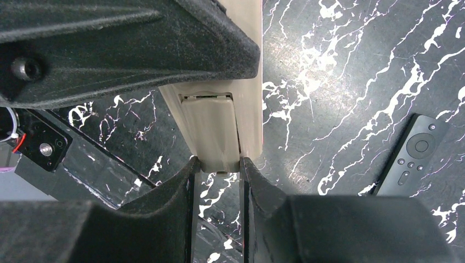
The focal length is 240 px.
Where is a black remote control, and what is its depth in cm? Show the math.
Position in the image: (425, 132)
Endpoints: (394, 150), (426, 166)
Span in pixels = sqrt((426 - 394)^2 + (166 - 150)^2) = 36 px
Actual span ≈ 4.2 cm
Distance from the camera = focal length * actual span / span in pixels = 240 * 4.2 / 36 = 28.0 cm
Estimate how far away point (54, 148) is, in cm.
35.2
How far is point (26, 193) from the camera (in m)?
0.39
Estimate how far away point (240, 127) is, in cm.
11.9
